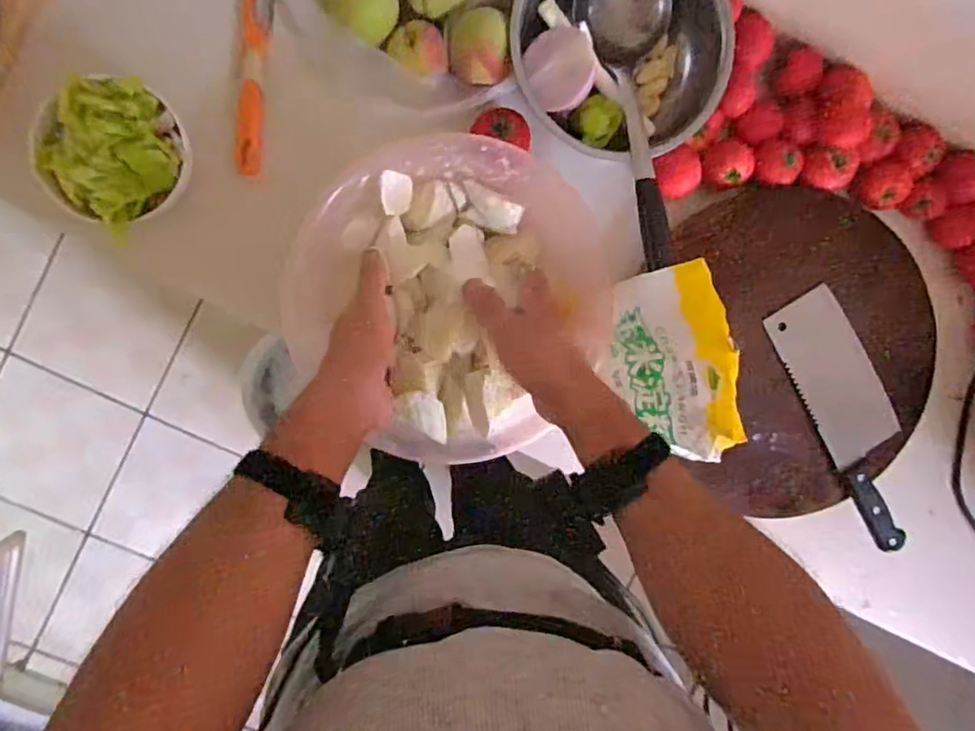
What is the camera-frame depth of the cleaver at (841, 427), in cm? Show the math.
Edges: (780, 307), (902, 547)
Actual span parallel to the image plane ≈ 28.5 cm
Span in the image = sqrt((902 - 780)^2 + (547 - 307)^2) = 269 px
Focal length ≈ 600 px
Distance from the camera = focal length * actual span / span in the image = 600 * 28.5 / 269 = 63.6 cm
